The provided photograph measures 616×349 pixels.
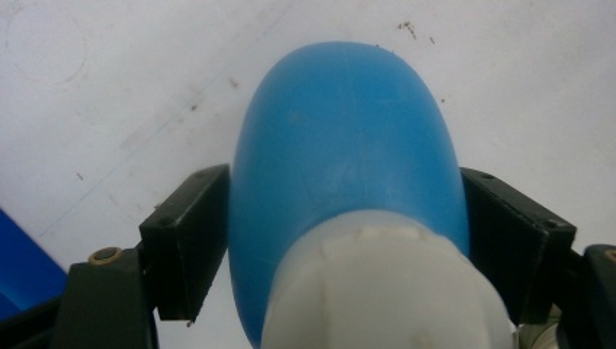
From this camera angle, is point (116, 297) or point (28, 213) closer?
point (116, 297)

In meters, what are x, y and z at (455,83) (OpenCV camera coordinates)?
(0.104, -0.063, 0.218)

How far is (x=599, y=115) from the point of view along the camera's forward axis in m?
0.225

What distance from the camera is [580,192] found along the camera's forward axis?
23.4 cm

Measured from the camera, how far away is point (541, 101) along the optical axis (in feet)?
0.728

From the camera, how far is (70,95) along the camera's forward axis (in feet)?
0.687

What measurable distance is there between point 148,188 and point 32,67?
10.7 centimetres

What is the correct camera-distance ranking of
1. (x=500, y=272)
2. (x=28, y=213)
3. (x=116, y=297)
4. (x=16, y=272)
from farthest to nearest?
(x=28, y=213)
(x=16, y=272)
(x=500, y=272)
(x=116, y=297)

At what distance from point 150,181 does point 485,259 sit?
0.685 ft

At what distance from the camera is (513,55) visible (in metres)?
0.216

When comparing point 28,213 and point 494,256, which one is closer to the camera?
point 494,256

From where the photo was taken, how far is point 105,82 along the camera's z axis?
0.209 metres

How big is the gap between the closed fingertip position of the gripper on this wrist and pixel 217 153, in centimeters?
13.1

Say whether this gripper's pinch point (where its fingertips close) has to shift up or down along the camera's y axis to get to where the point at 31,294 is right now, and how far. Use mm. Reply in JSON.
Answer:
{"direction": "down", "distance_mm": 69}

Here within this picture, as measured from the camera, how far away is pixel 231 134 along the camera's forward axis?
218mm

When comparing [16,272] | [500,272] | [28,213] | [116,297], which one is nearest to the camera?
[116,297]

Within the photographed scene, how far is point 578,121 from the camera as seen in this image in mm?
225

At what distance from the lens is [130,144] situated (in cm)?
21.6

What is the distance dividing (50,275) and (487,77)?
33.2 centimetres

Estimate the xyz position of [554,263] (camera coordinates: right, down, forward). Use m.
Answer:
(0.057, 0.021, 0.071)

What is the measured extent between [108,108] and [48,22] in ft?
0.208

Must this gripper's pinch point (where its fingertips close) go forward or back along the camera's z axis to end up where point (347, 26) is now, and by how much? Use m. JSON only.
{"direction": "forward", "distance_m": 0.098}

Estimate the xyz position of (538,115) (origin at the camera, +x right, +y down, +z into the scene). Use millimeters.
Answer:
(166, -42, 223)

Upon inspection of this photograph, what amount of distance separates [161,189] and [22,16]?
13.9 centimetres

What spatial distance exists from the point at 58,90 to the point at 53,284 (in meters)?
0.131

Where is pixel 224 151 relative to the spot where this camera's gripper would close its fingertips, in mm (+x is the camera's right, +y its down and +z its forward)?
(-68, -22, 107)

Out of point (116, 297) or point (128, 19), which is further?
point (128, 19)
